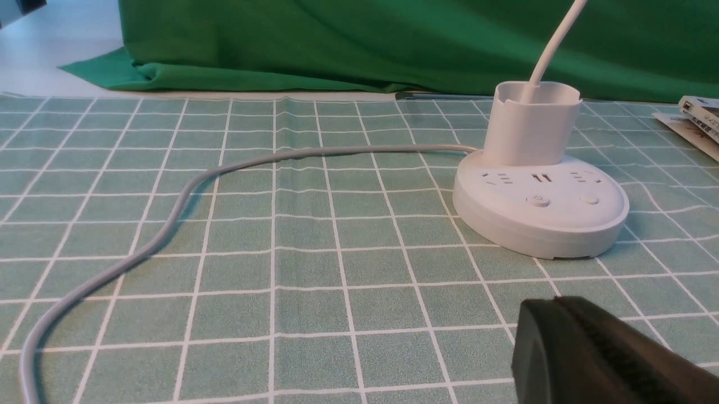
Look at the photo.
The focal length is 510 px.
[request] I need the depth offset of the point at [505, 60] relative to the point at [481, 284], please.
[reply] about 265mm
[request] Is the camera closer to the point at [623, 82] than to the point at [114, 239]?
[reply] nope
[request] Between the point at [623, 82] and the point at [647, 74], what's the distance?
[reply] about 37mm
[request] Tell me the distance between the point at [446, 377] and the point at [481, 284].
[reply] about 84mm
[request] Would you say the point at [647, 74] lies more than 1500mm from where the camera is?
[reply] nope
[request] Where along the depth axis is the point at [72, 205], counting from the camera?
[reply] about 393mm
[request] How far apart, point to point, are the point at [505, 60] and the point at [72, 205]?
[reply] about 483mm
